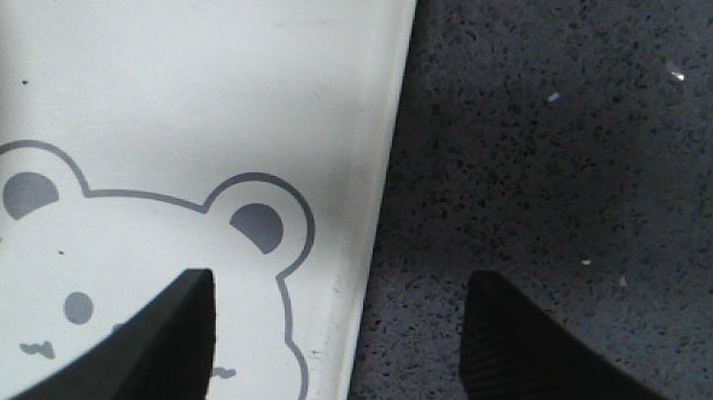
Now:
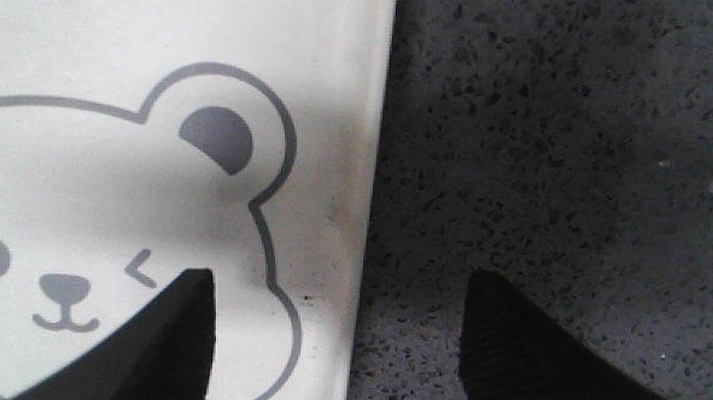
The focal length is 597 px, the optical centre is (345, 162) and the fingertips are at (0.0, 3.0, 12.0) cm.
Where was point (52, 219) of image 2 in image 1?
[129, 282]
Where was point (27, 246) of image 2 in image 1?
[107, 301]
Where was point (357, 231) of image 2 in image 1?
[357, 298]
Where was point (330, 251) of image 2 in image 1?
[335, 316]
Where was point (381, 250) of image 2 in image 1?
[373, 317]
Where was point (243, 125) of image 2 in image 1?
[276, 218]
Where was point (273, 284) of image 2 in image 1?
[289, 340]
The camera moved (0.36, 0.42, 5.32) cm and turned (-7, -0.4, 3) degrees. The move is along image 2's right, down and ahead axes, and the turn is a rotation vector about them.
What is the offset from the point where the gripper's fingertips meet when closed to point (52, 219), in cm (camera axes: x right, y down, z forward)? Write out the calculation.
Same point in image 1: (129, 282)
Lens distortion: small
Corrected for the turn = (129, 282) rotated by (7, 0.4, -3) degrees = (142, 218)
Shift in x = 142 - 52 = 90 px
Pixels from centre = 142 - 345 = -203 px
Depth = (focal length · move right - pixels from centre · move ahead) / shift = (597 · 0.36 - (-203) · 5.32) / 90 = (214.92 - (-1079.96)) / 90 = 1294.88 / 90 = 14.4 cm
Right of the camera = (x - centre x) · depth / focal length = (52 - 345) · 14.4 / 597 = -7.1 cm
Down from the camera = (y - centre y) · depth / focal length = (219 - 162) · 14.4 / 597 = 1.4 cm
Offset = (right, down, depth) - fingertips = (-7.1, 1.4, 14.4) - (0.0, 3.0, 12.0) = (-7.1, -1.6, 2.4) cm
Would closing now pinch that exact spot? no
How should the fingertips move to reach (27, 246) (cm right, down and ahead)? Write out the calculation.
Same point in image 1: (107, 301)
Lens distortion: small
Corrected for the turn = (107, 301) rotated by (7, 0.4, -3) degrees = (122, 237)
Shift in x = 122 - 27 = 95 px
Pixels from centre = 122 - 345 = -223 px
Depth = (focal length · move right - pixels from centre · move ahead) / shift = (597 · 0.36 - (-223) · 5.32) / 95 = (214.92 - (-1186.36)) / 95 = 1401.28 / 95 = 14.8 cm
Right of the camera = (x - centre x) · depth / focal length = (27 - 345) · 14.8 / 597 = -7.9 cm
Down from the camera = (y - centre y) · depth / focal length = (246 - 162) · 14.8 / 597 = 2.1 cm
Offset = (right, down, depth) - fingertips = (-7.9, 2.1, 14.8) - (0.0, 3.0, 12.0) = (-7.9, -0.9, 2.8) cm
Would closing now pinch that exact spot? no
